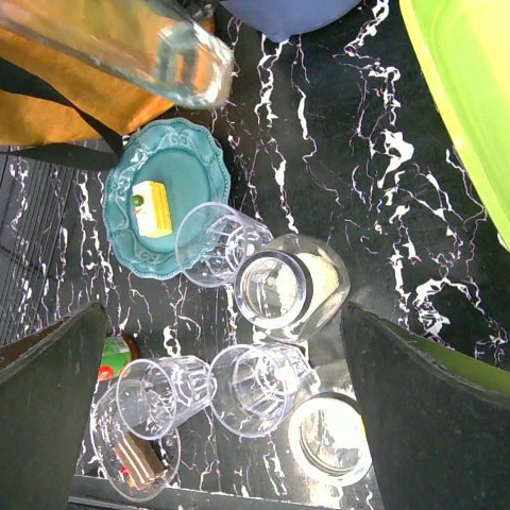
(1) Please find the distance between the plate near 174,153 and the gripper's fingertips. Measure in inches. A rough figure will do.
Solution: 17
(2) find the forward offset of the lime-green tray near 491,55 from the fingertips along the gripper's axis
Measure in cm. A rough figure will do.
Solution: 29
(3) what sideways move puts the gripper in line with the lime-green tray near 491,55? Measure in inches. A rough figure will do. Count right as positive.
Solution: 9
